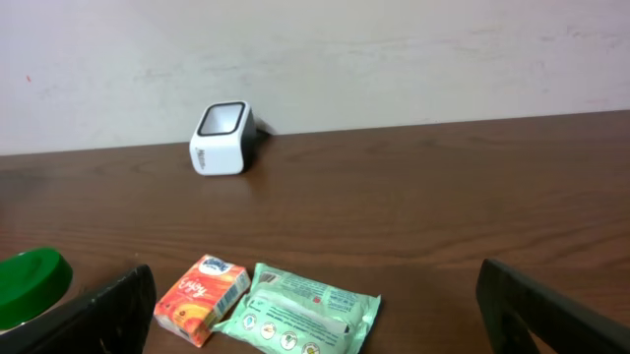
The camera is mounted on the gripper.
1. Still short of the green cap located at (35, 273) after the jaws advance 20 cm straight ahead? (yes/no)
no
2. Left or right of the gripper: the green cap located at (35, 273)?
Relative to my fingers, the green cap located at (35, 273) is on my left.
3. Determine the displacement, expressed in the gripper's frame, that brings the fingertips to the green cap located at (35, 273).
The TCP reaches the green cap located at (35, 273) after a tool-frame translation of 22.2 cm left, 10.5 cm down and 12.4 cm forward.
